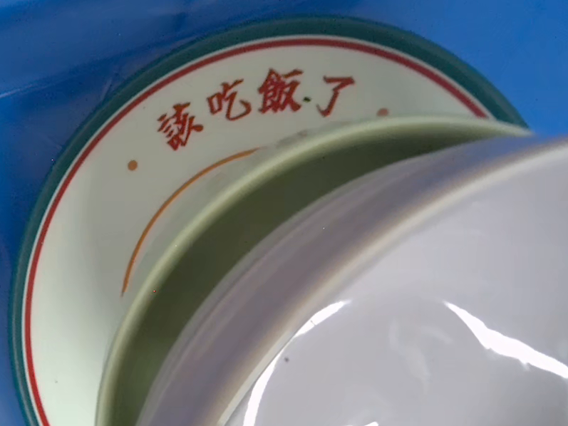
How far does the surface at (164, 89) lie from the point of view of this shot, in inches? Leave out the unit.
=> 6.3
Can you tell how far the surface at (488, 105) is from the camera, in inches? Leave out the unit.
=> 7.5
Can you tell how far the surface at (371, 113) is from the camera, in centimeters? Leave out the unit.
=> 19.1
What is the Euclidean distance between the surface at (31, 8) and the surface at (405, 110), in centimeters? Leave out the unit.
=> 13.1
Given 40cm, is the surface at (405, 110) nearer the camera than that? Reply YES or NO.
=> YES
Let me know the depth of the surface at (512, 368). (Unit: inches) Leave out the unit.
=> 5.7
